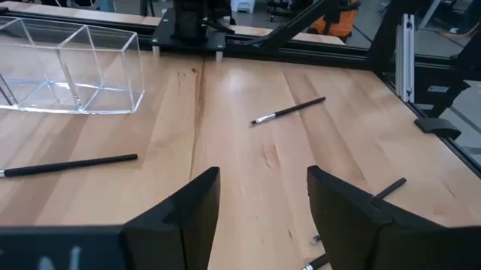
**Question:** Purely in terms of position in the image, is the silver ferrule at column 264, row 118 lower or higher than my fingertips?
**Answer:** Higher.

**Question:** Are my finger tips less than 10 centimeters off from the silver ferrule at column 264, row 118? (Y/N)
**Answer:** N.

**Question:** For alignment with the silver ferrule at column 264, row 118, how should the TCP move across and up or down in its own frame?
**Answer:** Right: 1.8 centimeters, then down: 3.0 centimeters.

